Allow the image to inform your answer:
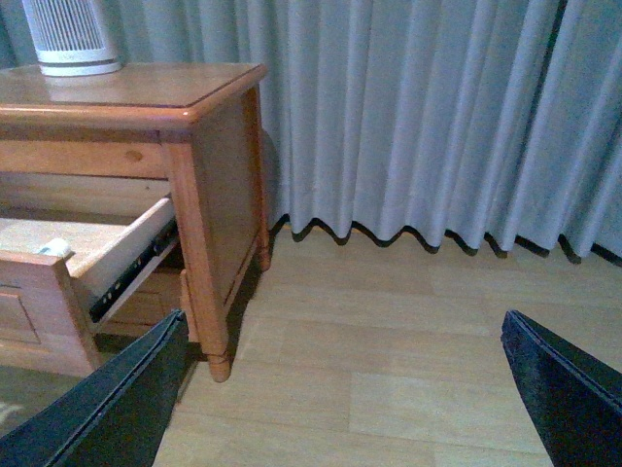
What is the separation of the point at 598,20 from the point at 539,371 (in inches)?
39.56

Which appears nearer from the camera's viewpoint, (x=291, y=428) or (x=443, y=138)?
(x=291, y=428)

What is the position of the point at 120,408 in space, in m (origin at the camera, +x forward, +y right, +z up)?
(0.071, -0.036, -0.032)

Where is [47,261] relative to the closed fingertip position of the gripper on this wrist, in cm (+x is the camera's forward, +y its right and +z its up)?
(23.1, -23.6, 0.3)

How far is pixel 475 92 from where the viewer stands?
0.86m

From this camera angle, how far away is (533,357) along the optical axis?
0.09 meters

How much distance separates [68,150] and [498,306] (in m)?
0.91

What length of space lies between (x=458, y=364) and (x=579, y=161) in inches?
22.70

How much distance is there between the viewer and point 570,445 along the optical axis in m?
0.08

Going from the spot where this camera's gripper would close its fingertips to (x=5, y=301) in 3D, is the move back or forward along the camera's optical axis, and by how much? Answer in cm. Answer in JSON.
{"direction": "forward", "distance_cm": 25.8}

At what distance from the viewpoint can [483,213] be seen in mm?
1004

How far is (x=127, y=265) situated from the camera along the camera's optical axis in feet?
1.46

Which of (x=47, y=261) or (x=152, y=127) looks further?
(x=152, y=127)

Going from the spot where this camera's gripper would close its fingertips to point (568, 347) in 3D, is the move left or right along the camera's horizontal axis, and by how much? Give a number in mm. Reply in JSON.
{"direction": "right", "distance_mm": 47}

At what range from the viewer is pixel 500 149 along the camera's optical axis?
906 mm

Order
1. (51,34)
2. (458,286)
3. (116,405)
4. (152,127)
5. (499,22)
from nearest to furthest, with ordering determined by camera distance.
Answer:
(116,405), (152,127), (51,34), (499,22), (458,286)

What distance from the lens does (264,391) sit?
701 millimetres

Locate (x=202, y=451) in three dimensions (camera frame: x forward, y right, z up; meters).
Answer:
(0.606, -0.171, -0.337)

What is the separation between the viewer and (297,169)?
998 mm

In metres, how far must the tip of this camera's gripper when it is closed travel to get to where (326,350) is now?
0.72

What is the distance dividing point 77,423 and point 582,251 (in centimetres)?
123.7

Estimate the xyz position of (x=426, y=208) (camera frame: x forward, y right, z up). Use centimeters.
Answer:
(105.4, 31.3, 8.0)

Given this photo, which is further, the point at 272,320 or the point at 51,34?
the point at 272,320

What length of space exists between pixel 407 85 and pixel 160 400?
89.9cm

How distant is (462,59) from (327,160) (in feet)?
1.25

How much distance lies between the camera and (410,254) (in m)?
1.09

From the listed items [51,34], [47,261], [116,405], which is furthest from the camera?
[51,34]
